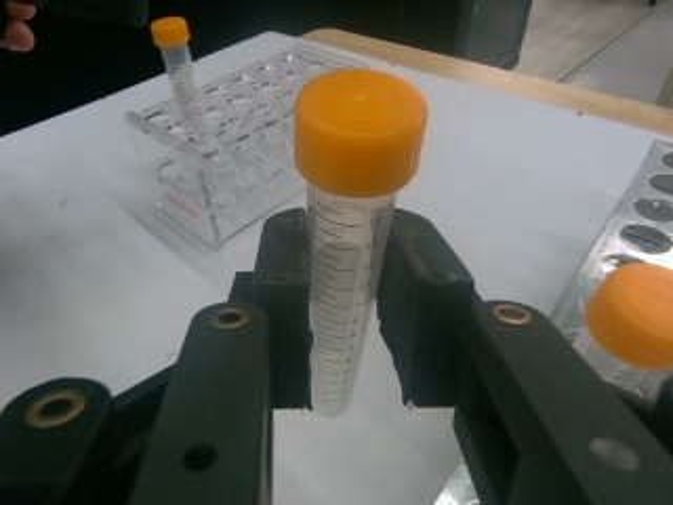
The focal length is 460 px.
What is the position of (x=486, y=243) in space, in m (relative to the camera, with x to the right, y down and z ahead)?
(0.096, -0.006, 0.299)

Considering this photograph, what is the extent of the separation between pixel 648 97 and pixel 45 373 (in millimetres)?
2346

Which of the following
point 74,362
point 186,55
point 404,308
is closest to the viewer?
point 404,308

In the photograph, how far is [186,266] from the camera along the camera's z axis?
0.951ft

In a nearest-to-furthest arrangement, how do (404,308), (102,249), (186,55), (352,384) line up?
(404,308), (352,384), (186,55), (102,249)

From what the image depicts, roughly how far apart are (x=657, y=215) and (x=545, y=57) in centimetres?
245.9

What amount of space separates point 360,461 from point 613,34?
2.998 metres

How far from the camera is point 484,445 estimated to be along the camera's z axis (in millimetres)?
73

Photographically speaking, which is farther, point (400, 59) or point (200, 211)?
point (400, 59)

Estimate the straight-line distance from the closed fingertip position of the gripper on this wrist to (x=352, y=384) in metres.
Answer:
0.031

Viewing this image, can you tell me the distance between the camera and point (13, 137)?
0.420 m

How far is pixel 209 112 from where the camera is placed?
0.975 feet

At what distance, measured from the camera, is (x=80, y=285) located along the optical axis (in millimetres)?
280

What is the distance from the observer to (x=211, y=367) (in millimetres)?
61

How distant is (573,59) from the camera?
2268 mm

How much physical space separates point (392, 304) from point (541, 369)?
3.3 centimetres

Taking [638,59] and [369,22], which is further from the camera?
[638,59]

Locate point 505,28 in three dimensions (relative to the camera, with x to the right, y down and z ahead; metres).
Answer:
(0.649, -0.862, 1.787)

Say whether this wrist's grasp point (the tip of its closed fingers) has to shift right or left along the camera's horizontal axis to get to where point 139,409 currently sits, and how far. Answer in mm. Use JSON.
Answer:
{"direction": "left", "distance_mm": 33}

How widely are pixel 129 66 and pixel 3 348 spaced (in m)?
0.594

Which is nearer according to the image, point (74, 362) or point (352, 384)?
point (352, 384)

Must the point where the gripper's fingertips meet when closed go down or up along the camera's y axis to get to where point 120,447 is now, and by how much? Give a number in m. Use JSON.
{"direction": "down", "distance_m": 0.021}

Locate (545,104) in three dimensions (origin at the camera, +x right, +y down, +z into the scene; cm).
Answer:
(19.3, -13.7, 43.3)

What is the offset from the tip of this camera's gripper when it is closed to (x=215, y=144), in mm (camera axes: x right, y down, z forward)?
(-74, -70, 153)

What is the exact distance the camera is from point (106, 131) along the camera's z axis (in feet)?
1.384

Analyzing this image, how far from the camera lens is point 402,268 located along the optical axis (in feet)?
0.277

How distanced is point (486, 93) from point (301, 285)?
1.430 ft
